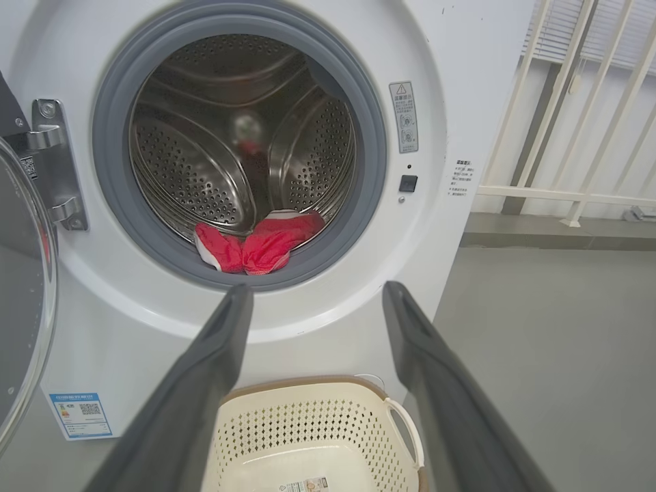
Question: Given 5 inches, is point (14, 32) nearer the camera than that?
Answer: No

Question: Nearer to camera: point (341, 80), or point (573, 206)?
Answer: Point (341, 80) is nearer the lens.

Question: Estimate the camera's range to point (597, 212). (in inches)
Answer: Somewhere near 70.7 inches.

